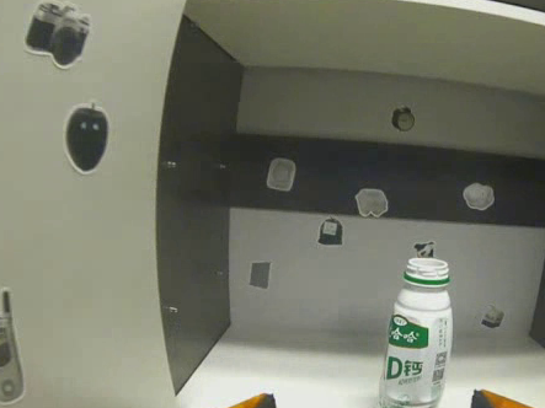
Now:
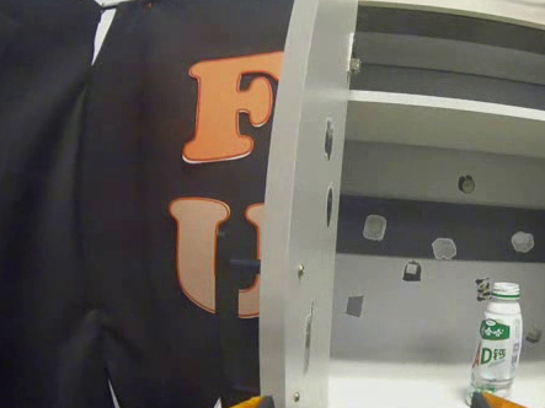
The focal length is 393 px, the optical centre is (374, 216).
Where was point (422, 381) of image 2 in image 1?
[328, 382]
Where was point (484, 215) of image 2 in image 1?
[427, 161]
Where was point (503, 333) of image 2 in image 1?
[419, 338]
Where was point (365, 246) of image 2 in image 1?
[270, 198]
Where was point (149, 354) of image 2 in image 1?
hidden
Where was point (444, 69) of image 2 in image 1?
out of view
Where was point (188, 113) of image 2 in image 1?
hidden
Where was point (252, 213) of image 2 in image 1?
hidden
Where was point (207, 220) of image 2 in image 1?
hidden
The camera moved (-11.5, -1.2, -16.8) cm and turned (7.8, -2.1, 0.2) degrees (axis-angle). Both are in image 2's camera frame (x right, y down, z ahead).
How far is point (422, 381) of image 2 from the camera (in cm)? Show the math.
Match in image 1: (328, 382)
Lens distortion: too large to triangulate
Depth by eye ~ 57.0 cm
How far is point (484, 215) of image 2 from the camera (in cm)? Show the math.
Match in image 1: (427, 161)
Lens distortion: too large to triangulate
Depth by eye ~ 74.3 cm
